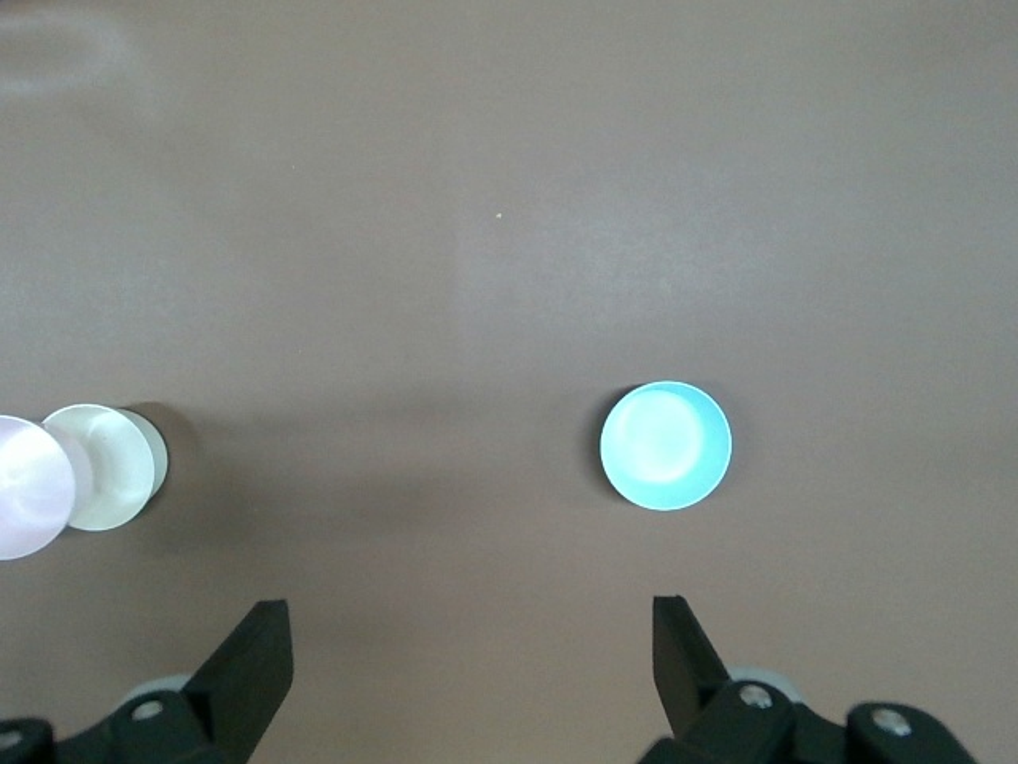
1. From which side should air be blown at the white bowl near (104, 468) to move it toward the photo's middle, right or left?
left
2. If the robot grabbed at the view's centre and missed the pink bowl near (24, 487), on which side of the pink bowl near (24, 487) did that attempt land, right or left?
right
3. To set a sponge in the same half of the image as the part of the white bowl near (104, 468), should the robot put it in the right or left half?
left
